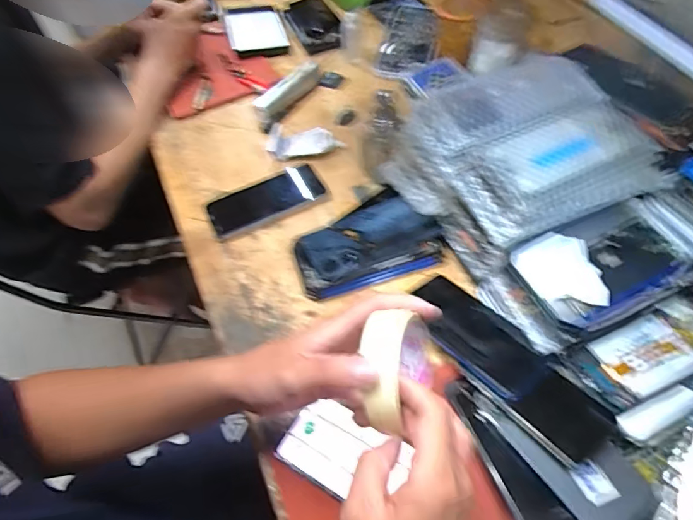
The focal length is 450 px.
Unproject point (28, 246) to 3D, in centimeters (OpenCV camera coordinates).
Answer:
(-48.0, -2.1, 68.2)

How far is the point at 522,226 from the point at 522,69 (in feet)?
0.719

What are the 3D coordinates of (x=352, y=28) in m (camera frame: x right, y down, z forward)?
(0.011, -0.415, 0.807)

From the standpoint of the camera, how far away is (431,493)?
24.9cm

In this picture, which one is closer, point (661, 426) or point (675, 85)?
point (661, 426)

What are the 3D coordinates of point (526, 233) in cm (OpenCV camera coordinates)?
(17.4, -2.5, 43.8)

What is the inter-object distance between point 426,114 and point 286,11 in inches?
22.18

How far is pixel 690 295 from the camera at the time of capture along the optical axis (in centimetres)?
45.0

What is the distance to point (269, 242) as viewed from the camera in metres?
0.575

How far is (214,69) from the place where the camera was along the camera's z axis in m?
0.769

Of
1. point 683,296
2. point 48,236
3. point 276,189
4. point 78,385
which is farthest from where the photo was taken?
point 48,236

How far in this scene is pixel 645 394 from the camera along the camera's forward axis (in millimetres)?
408

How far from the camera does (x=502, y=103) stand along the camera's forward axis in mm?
483

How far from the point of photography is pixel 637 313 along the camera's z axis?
44.6cm

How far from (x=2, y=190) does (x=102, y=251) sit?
17.6 cm

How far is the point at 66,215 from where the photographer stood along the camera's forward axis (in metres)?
0.618

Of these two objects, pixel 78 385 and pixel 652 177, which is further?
pixel 652 177

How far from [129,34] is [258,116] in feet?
0.946

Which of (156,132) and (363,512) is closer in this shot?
(363,512)

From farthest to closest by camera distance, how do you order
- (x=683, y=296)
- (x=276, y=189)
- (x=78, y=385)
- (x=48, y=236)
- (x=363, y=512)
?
1. (x=48, y=236)
2. (x=276, y=189)
3. (x=683, y=296)
4. (x=78, y=385)
5. (x=363, y=512)

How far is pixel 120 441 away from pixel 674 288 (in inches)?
21.02

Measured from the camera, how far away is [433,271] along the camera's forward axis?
53.4 cm

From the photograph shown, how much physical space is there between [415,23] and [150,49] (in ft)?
1.482
